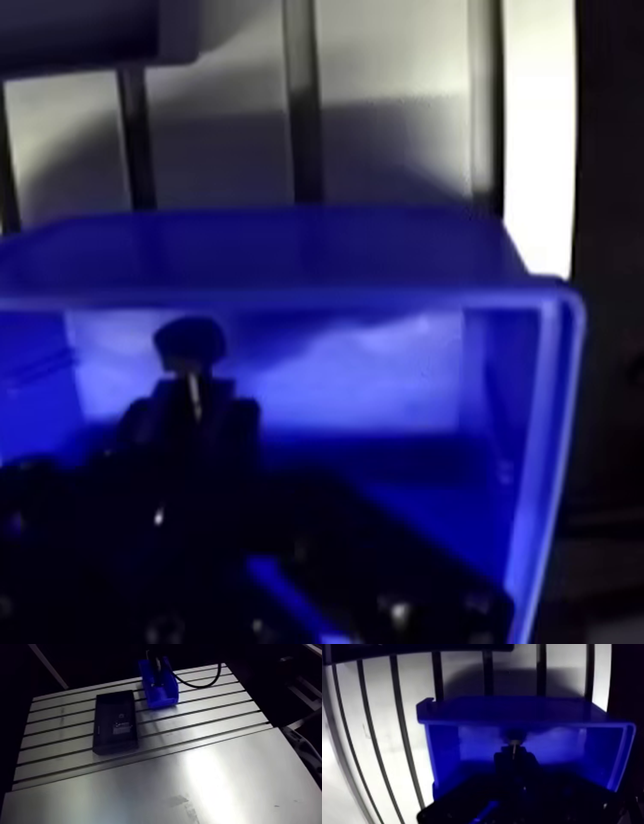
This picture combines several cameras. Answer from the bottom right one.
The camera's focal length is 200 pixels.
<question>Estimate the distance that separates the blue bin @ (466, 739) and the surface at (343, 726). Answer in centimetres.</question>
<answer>18.0 cm.</answer>
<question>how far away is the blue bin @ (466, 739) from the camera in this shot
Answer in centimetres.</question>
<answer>21.0 cm.</answer>
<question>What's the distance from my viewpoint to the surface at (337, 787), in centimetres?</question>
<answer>27.3 cm.</answer>
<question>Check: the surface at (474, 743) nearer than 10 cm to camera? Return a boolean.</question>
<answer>False</answer>
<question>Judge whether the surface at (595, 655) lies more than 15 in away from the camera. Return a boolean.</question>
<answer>False</answer>
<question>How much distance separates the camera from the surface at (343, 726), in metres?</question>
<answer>0.230 m.</answer>
